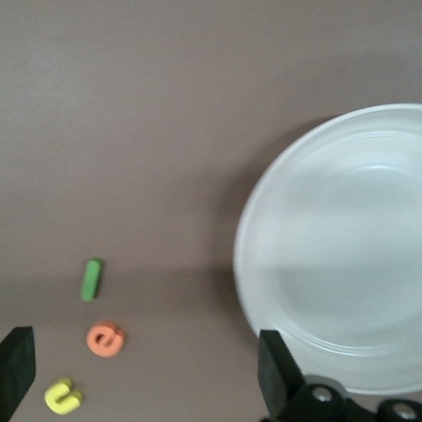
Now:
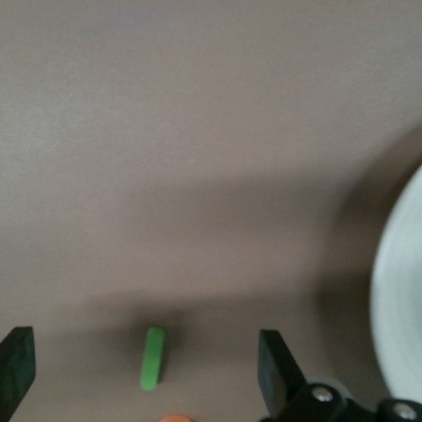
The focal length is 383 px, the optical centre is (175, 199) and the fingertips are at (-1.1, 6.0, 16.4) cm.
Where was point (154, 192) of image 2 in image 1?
[101, 163]
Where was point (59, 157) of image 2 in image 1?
[33, 130]
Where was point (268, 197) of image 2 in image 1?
[179, 176]
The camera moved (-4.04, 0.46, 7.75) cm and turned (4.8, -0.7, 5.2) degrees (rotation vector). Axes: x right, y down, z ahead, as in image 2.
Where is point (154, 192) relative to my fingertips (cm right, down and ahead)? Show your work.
Same point in image 1: (101, 163)
Lens distortion: small
Corrected for the turn = (101, 163) rotated by (-4.8, 0.7, -5.2) degrees = (105, 202)
Disparity in x = 105 - 154 = -49 px
Pixels from centre = 105 - 175 = -70 px
Depth = (focal length * move right - pixels from centre * move ahead) / disparity = (383 * (-4.04) - (-70) * 7.75) / (-49) = (-1547.32 - (-542.5)) / (-49) = -1004.82 / (-49) = 20.5 cm
Right of the camera = (x - centre x) * depth / focal length = (154 - 175) * 20.5 / 383 = -1.1 cm
Down from the camera = (y - centre y) * depth / focal length = (192 - 199) * 20.5 / 383 = -0.4 cm
Offset = (right, down, depth) - fingertips = (-1.1, -0.4, 20.5) - (-1.1, 6.0, 16.4) = (0.0, -6.4, 4.1) cm
Between the fingers? no
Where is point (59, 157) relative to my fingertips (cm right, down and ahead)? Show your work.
Same point in image 1: (33, 130)
Lens distortion: small, but the shift is too small to rely on once the turn is undone
Estimated depth: about 19.8 cm
Right of the camera = (x - centre x) * depth / focal length = (59 - 175) * 19.8 / 383 = -6.0 cm
Down from the camera = (y - centre y) * depth / focal length = (157 - 199) * 19.8 / 383 = -2.2 cm
Offset = (right, down, depth) - fingertips = (-6.0, -2.2, 19.8) - (-1.1, 6.0, 16.4) = (-4.9, -8.2, 3.4) cm
Between the fingers? no
